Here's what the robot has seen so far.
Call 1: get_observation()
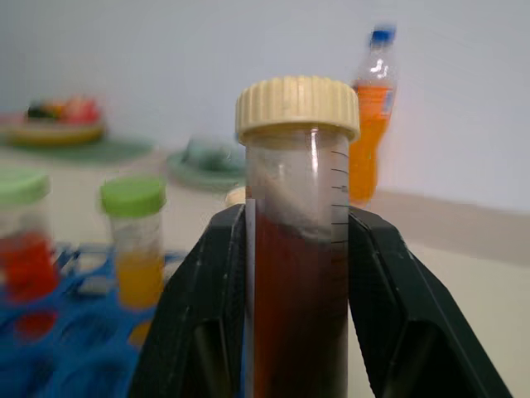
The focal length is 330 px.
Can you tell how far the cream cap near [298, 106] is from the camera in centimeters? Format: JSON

{"value_cm": 7.3}

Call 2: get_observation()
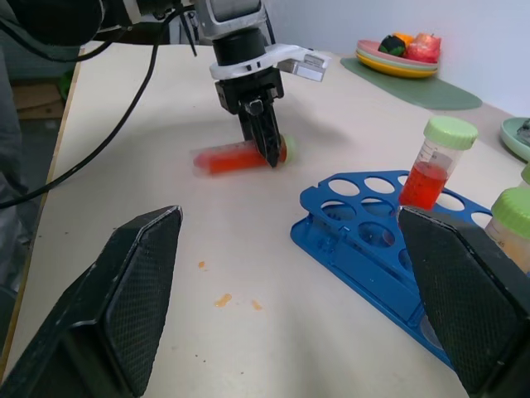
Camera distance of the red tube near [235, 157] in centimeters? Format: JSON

{"value_cm": 34.1}

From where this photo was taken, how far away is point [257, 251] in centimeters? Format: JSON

{"value_cm": 26.4}

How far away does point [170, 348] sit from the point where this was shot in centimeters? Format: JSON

{"value_cm": 19.2}

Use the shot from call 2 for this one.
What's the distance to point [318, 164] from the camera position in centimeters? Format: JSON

{"value_cm": 38.2}

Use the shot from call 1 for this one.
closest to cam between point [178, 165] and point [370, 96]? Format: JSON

{"value": "point [370, 96]"}

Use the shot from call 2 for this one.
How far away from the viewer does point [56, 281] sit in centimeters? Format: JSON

{"value_cm": 21.8}

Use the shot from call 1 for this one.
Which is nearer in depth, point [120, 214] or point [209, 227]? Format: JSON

{"value": "point [209, 227]"}

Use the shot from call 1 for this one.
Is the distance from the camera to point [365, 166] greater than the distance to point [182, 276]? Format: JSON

{"value": true}

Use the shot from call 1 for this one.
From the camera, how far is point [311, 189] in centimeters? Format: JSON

{"value_cm": 7.6}

